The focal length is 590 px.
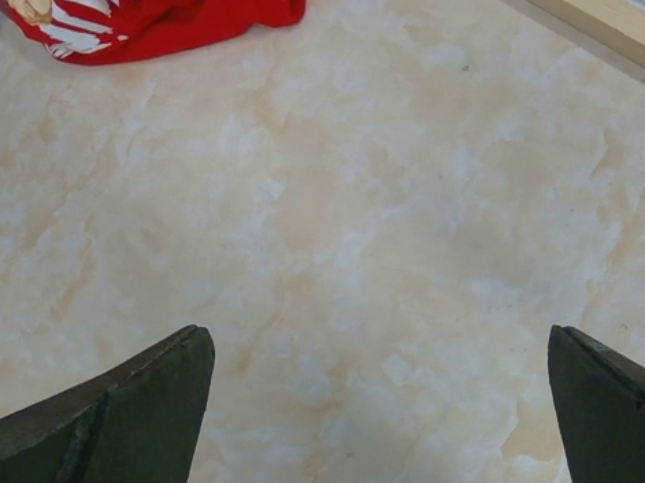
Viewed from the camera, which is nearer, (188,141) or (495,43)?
(495,43)

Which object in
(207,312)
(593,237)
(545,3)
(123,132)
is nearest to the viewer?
(593,237)

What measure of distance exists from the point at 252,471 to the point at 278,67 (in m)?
0.242

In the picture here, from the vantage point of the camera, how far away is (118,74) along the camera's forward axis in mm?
416

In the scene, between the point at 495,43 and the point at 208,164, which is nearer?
the point at 495,43

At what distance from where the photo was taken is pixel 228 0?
0.368 metres

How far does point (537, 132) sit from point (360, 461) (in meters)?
0.203

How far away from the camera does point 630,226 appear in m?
0.288

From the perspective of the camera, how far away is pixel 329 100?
0.358 m

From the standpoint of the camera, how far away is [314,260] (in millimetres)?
346

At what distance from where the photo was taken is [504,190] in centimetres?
31.3

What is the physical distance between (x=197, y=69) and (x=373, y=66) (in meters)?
0.118

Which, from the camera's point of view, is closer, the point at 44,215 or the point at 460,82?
the point at 460,82

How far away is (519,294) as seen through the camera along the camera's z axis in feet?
0.991

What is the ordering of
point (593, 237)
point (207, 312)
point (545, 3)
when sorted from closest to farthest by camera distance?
point (593, 237), point (545, 3), point (207, 312)

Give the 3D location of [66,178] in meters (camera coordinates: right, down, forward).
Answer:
(-0.172, -0.042, 0.419)

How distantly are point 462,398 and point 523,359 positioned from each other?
0.127ft

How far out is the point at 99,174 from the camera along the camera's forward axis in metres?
0.409

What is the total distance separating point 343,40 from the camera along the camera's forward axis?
36.1 centimetres

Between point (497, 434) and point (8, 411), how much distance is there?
0.317 m

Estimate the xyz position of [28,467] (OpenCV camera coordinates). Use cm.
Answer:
(-3.7, 2.8, 7.6)

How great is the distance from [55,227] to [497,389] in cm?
30.6

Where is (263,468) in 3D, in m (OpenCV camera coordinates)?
(-0.033, 0.130, 0.337)
